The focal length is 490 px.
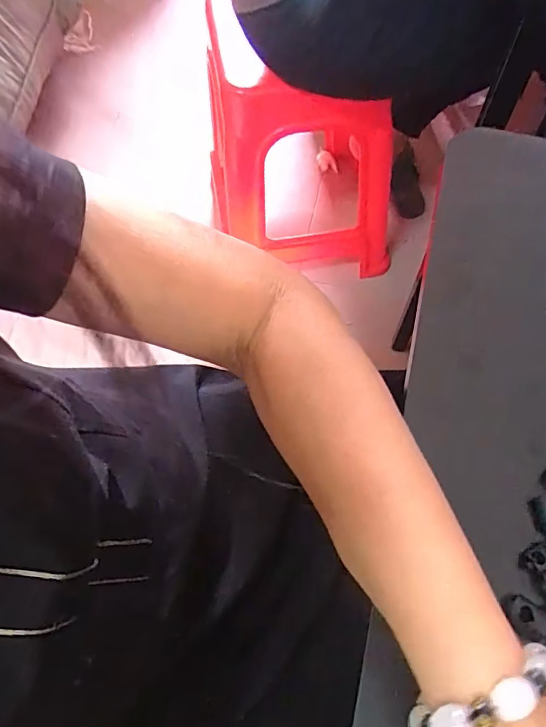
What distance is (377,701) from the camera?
35.3 centimetres

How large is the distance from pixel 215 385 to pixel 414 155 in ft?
2.56

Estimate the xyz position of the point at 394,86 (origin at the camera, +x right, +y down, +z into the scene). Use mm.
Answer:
(180, -397, 715)

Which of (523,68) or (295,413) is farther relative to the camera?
(523,68)

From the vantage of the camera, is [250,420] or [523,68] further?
[523,68]

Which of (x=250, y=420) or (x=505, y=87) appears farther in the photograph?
(x=505, y=87)

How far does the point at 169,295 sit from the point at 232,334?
0.03 metres

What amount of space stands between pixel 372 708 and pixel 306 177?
47.91 inches

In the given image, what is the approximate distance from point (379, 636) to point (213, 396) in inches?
10.89

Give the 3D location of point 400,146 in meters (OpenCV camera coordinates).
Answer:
(0.273, -0.451, 1.033)

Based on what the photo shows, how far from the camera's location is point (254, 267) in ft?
0.79

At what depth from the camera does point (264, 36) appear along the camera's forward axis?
2.273 ft

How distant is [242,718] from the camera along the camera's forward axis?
1.290ft

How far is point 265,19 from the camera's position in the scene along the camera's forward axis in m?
0.67

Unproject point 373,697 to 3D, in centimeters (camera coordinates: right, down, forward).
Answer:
(7.8, 25.6, 35.6)

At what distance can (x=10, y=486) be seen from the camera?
26.5 cm

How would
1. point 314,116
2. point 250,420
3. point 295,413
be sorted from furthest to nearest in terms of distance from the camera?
point 314,116 > point 250,420 > point 295,413

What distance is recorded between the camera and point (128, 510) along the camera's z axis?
1.066ft

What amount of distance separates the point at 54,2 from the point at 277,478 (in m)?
1.30

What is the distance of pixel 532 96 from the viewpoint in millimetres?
565

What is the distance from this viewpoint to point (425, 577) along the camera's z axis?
164 mm

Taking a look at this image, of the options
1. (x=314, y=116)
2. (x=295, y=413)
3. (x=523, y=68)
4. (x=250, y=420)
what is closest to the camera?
(x=295, y=413)

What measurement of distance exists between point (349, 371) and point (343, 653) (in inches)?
11.38
